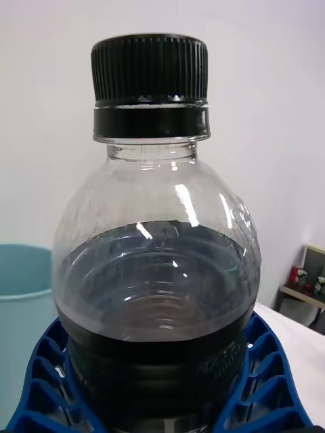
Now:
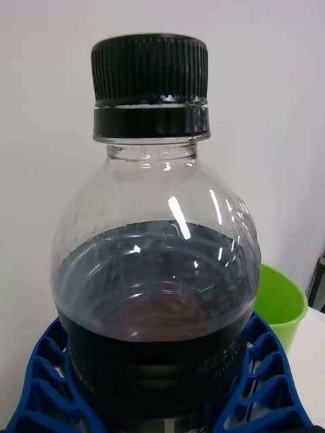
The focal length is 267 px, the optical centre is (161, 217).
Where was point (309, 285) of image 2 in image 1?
hidden
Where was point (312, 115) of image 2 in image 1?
[261, 165]
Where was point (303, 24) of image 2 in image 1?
[249, 111]
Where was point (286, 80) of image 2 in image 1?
[239, 140]
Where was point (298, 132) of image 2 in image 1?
[250, 174]
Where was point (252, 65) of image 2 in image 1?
[215, 129]
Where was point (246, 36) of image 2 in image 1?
[211, 114]
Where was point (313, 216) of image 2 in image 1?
[269, 243]
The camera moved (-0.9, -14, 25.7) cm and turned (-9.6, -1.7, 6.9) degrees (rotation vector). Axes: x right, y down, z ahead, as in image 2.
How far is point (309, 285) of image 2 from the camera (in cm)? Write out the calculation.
In image 1: hidden, so can't triangulate
Estimated depth ≈ 127.6 cm
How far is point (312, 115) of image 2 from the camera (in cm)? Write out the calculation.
In image 1: (261, 165)
Lens distortion: small
Without the rotation = (261, 165) rotated by (9.6, 1.7, -6.9) degrees = (265, 102)
Parallax in x = 265 - 312 = -47 px
Pixels from centre = 265 - 161 = 104 px
Depth = (focal length · move right - pixels from centre · move ahead) / parallax = (267 · (-0.9) - 104 · 25.7) / (-47) = (-240.3 - 2672.8) / (-47) = -2913.1 / (-47) = 62.0 cm
